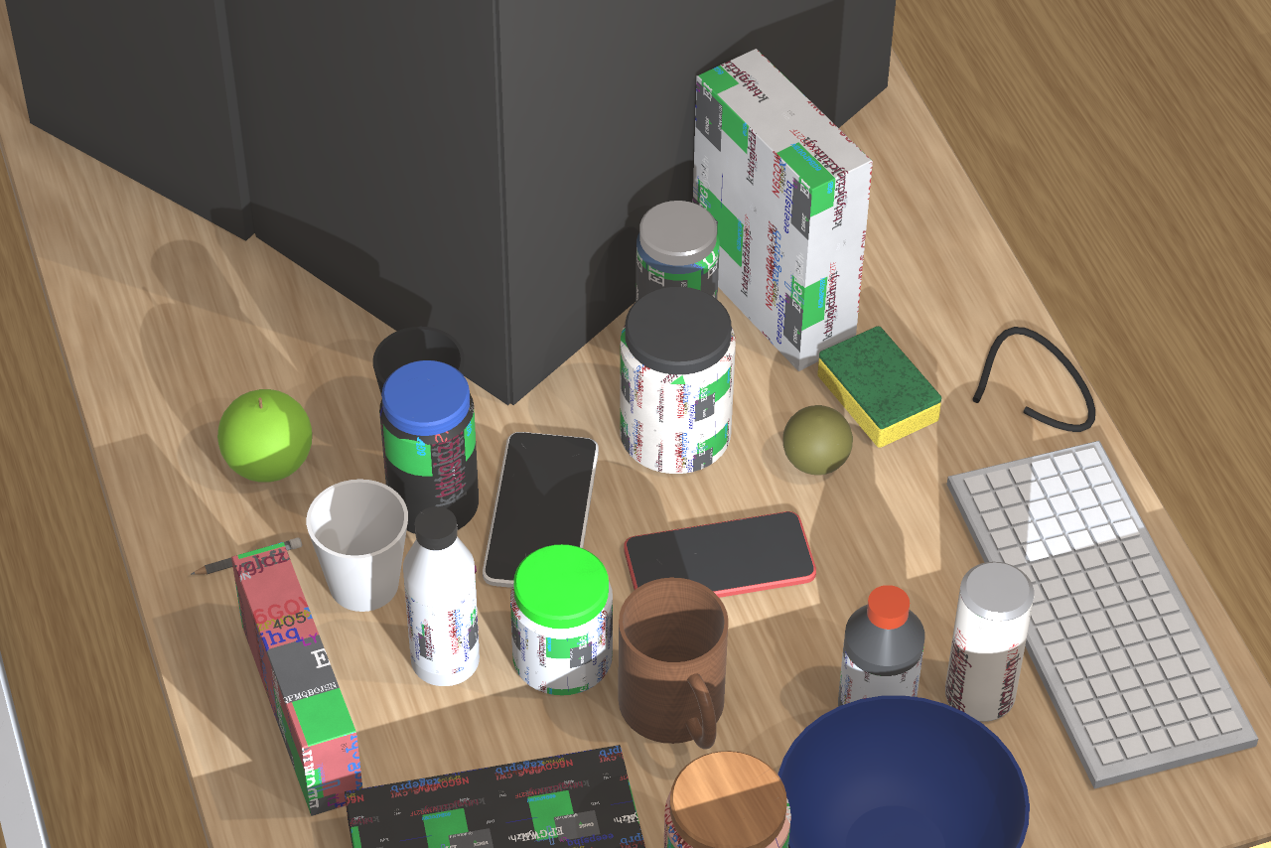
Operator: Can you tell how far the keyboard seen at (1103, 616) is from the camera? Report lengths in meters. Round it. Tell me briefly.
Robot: It's 2.3 m away.
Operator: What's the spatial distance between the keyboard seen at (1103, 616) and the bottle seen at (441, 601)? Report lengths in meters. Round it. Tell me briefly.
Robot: Close to 0.5 m.
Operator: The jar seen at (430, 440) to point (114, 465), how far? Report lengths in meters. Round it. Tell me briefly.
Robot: Just about 0.3 m.
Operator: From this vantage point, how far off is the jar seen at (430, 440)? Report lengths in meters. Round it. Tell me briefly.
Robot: It's 2.2 m away.
